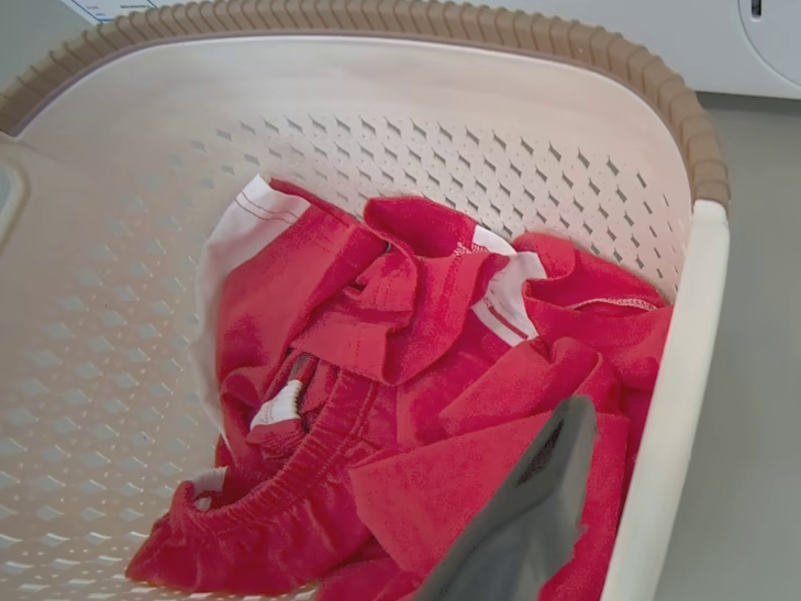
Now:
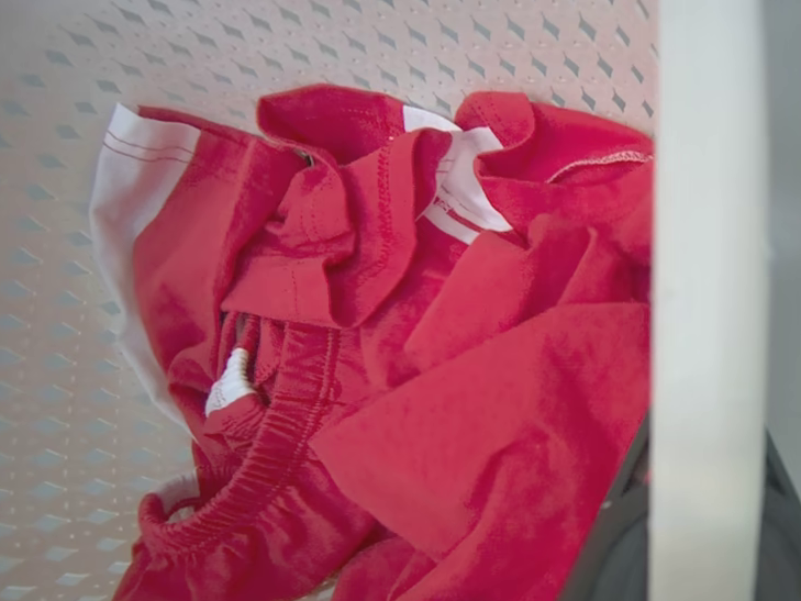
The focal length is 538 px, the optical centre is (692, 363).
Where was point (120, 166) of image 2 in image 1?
[241, 218]
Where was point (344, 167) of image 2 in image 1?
[420, 261]
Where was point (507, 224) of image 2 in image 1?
[534, 331]
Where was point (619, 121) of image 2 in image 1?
[636, 274]
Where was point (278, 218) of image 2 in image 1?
[355, 285]
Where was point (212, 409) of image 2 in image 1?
[258, 423]
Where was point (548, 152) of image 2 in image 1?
[579, 286]
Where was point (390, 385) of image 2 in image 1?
[419, 438]
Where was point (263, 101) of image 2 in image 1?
[371, 200]
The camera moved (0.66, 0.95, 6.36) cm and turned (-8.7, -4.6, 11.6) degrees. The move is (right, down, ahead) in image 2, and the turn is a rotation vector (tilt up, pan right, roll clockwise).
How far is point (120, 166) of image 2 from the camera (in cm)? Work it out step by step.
Same point in image 1: (241, 218)
Lens distortion: too large to triangulate
Depth by eye ≈ 18.8 cm
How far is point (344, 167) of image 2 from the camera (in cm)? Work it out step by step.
Same point in image 1: (420, 261)
Lens distortion: small
With the camera's turn undone = (420, 261) rotated by (8.7, 4.6, -11.6) degrees = (441, 233)
Disparity in x = 441 − 344 = 97 px
Pixels from centre = 441 − 692 = -251 px
Depth = (focal length × move right − pixels from centre × move ahead) ÷ disparity = (538 × 0.66 − (-251) × 6.36) ÷ 97 = (355.08 − (-1596.36)) ÷ 97 = 1951.44 ÷ 97 = 20.1 cm
